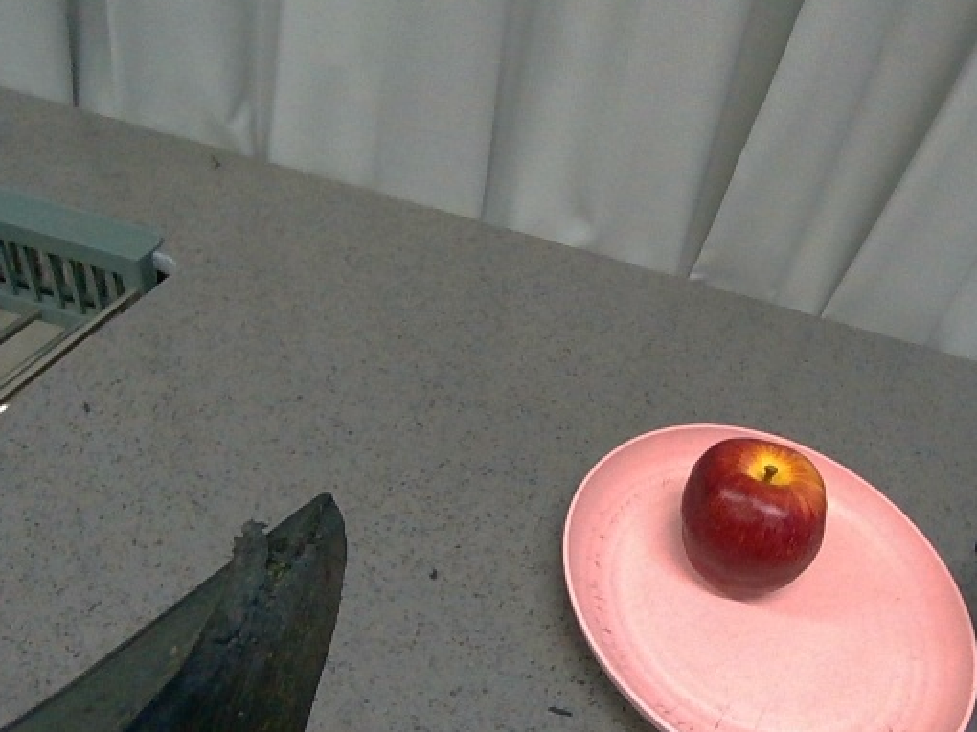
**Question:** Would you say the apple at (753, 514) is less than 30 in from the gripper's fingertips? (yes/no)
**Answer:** yes

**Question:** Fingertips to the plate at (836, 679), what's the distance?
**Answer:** 34.0 cm

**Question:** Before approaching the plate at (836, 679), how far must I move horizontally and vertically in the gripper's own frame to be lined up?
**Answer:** 11.9 cm right and 26.1 cm down

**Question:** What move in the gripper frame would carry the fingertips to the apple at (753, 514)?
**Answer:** 7.3 cm right, 17.8 cm down and 21.3 cm forward

